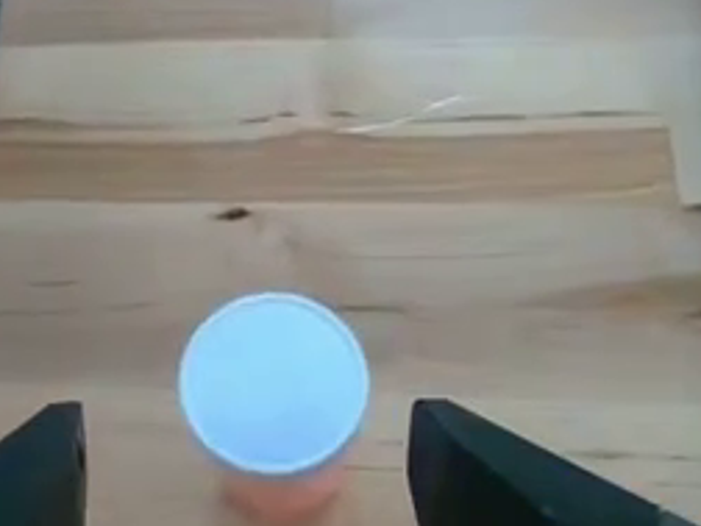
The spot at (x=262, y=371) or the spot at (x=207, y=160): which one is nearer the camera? spot at (x=262, y=371)
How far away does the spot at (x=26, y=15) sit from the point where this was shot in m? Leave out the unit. 0.224
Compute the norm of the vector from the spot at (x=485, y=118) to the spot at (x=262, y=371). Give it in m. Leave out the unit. 0.112
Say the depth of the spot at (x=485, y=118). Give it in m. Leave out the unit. 0.217
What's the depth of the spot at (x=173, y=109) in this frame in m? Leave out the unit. 0.215
